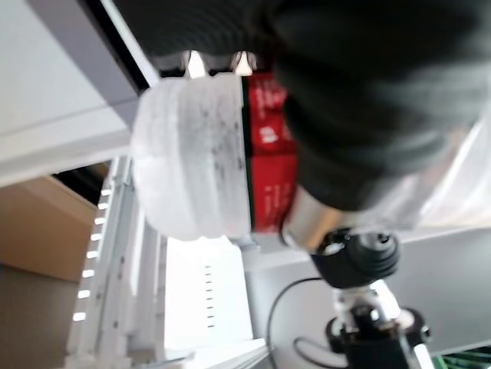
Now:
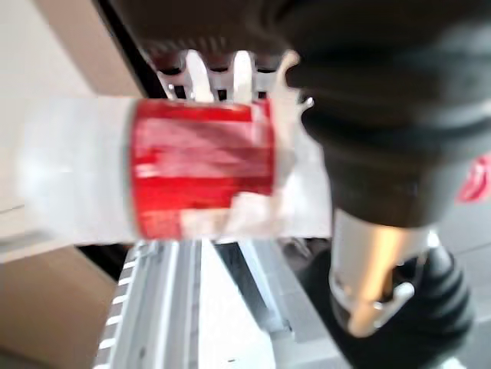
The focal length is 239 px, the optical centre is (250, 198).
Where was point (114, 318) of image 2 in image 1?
[96, 235]
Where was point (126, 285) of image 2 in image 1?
[105, 210]
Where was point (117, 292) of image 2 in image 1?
[97, 215]
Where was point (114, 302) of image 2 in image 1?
[95, 223]
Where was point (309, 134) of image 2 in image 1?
moved
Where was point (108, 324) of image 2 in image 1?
[93, 240]
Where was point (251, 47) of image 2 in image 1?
on the gripper
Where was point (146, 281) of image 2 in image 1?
[121, 207]
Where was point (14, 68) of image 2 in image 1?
out of view
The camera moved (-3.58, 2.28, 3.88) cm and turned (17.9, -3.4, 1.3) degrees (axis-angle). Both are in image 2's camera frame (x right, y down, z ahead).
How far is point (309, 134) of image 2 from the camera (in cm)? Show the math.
Match in image 1: it moved, so can't triangulate
Depth by eye ≈ 6.6 cm
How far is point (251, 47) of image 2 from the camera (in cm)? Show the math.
Match in image 1: it moves with the camera, so can't triangulate
Depth by eye ≈ 6.7 cm
